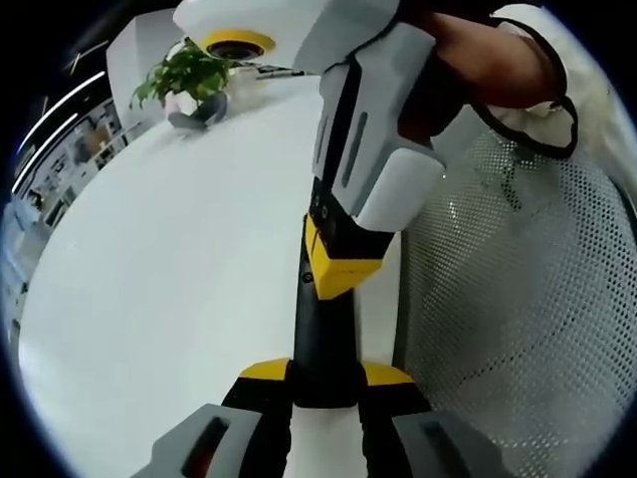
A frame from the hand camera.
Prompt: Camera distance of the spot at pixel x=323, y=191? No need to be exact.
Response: 0.10 m

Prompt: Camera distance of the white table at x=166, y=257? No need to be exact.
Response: 0.18 m

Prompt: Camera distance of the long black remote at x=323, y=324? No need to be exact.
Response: 0.12 m

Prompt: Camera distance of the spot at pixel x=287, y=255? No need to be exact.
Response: 0.18 m

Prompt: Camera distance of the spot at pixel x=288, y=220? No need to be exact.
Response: 0.20 m

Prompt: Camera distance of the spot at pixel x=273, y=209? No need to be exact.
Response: 0.21 m

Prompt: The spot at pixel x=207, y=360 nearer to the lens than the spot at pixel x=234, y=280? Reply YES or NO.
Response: YES

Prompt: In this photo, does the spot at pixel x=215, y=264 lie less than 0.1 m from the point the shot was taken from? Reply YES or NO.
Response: NO

